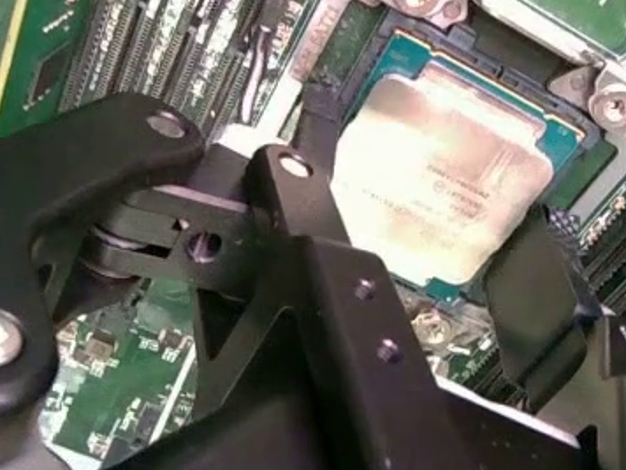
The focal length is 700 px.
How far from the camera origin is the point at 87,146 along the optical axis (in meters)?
0.094

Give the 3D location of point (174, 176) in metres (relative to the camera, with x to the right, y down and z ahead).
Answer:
(-0.020, -0.009, 0.105)

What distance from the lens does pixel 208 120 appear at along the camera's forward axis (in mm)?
151

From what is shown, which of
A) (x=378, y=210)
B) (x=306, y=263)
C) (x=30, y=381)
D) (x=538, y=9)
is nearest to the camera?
(x=30, y=381)

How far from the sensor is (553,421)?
10.6 cm

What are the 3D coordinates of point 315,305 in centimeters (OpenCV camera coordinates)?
(0.0, 0.8, 8.2)

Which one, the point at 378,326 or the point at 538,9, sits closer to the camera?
the point at 378,326

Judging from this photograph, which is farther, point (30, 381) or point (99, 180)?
point (99, 180)

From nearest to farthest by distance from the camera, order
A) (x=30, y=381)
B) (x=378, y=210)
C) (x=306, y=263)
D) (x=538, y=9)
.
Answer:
(x=30, y=381), (x=306, y=263), (x=538, y=9), (x=378, y=210)

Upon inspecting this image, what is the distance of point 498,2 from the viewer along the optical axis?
127mm

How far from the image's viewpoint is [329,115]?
0.134 metres

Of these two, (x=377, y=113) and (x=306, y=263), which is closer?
(x=306, y=263)

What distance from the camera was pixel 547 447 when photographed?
86 mm

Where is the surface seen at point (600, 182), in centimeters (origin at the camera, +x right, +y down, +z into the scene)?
(6.4, -1.2, 15.0)

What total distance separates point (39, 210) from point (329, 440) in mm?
41

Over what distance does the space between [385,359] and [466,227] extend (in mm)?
81

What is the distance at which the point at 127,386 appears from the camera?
20.7 centimetres

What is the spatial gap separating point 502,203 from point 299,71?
0.051 m

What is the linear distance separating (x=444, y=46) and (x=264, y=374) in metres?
0.079

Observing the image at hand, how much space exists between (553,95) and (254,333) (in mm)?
81

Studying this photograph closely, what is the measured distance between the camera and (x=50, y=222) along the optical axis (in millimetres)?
81

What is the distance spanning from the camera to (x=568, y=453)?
0.285ft

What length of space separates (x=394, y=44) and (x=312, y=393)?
0.262 ft
